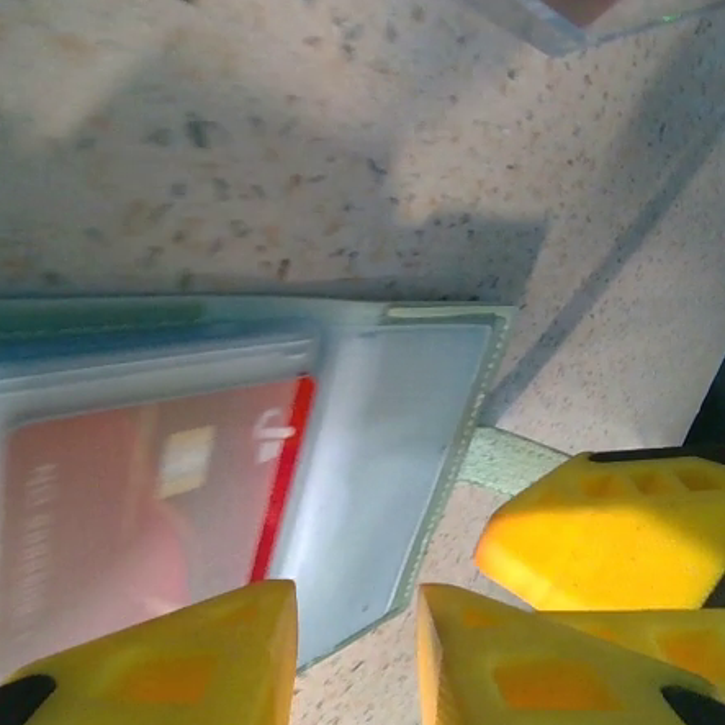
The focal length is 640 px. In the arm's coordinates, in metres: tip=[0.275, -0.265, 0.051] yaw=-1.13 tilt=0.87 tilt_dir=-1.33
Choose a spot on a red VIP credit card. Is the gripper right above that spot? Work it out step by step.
Red VIP credit card: at (143, 509)
Spot straight below the gripper: (227, 516)
Gap right in the picture ≈ -0.013 m
Gap up in the picture ≈ 0.012 m
Picture right, in the arm's axes = (cos(yaw), sin(yaw)) = (cos(-1.13), sin(-1.13)) = (0.427, -0.904)
Picture up, in the arm's axes = (-sin(yaw), cos(yaw)) = (0.904, 0.427)
Move = gap right · picture right + gap up · picture up = -0.013 · (0.427, -0.904) + 0.012 · (0.904, 0.427) = (0.005, 0.017) m
Goal = tip + move = (0.275, -0.265) + (0.005, 0.017) = (0.280, -0.248) m
Length of the move = √(0.005² + 0.017²) = 0.018 m
Lined up (within 0.02 m)? 0.018 < 0.02, so yes
